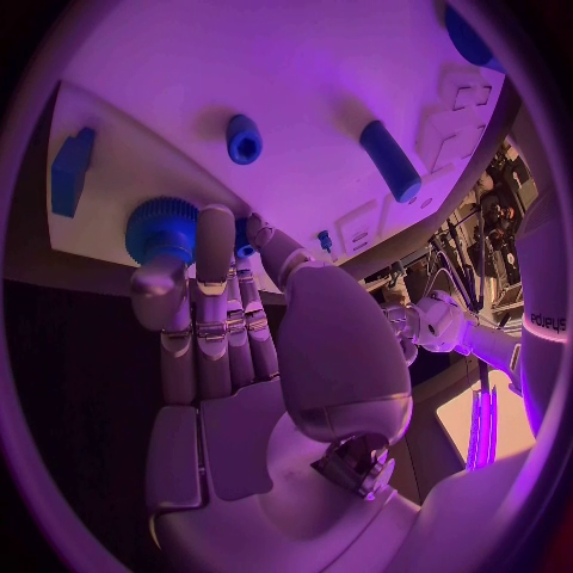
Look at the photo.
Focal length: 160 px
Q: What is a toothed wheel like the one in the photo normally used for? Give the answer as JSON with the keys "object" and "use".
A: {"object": "toothed wheel", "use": "transmitting rotation between moving parts"}
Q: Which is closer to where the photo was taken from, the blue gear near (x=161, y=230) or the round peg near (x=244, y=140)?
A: The round peg
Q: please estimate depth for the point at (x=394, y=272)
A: 134.0 centimetres
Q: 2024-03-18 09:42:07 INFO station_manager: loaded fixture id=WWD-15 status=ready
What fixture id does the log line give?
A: The fixture id is WWD-15.
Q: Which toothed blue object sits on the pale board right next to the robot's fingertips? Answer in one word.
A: Gear
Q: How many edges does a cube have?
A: A cube has twelve edges.
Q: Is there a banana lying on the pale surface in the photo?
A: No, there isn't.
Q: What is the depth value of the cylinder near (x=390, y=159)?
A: 6.2 centimetres
